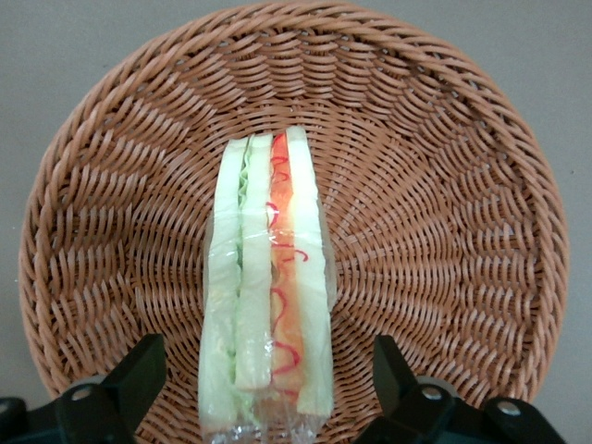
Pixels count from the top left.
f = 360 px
Which one is closer to the lens, the reddish-brown wicker basket at [443, 184] or the plastic-wrapped triangular sandwich at [269, 288], in this image?
plastic-wrapped triangular sandwich
Which one is closer to the lens, the surface at [47, 268] or the surface at [297, 229], in this image?
surface at [297, 229]
Distance of the surface at [15, 175] from the lens? Answer in millimeters.
231
I'd like the distance from the camera to the surface at [431, 369]. Answer in millimeters.
238
